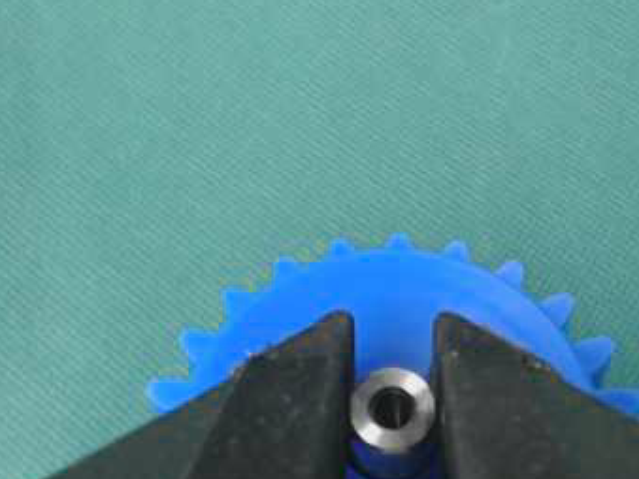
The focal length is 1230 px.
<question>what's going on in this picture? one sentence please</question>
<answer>a dark two-fingered gripper is over a blue toothed gear on a green surface, with a silvery metal cylinder with a hole in its end showing between the fingers.</answer>
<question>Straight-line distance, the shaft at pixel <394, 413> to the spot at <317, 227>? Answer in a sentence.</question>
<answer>The shaft at pixel <394, 413> and the spot at <317, 227> are 3.7 inches apart.</answer>
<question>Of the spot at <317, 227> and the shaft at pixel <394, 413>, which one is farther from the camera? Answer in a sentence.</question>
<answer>Between the spot at <317, 227> and the shaft at pixel <394, 413>, the one that lies farther from the camera is the spot at <317, 227>.</answer>
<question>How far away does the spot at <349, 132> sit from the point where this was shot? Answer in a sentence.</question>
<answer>The camera is separated from the spot at <349, 132> by 9.6 inches.</answer>
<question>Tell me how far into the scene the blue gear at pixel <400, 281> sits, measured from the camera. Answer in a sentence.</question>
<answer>Looking through the camera, the blue gear at pixel <400, 281> is about 6.8 inches away.</answer>
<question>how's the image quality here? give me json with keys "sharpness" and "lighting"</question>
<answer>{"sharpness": "soft and a bit blurry", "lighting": "fairly even, with no harsh shadows"}</answer>
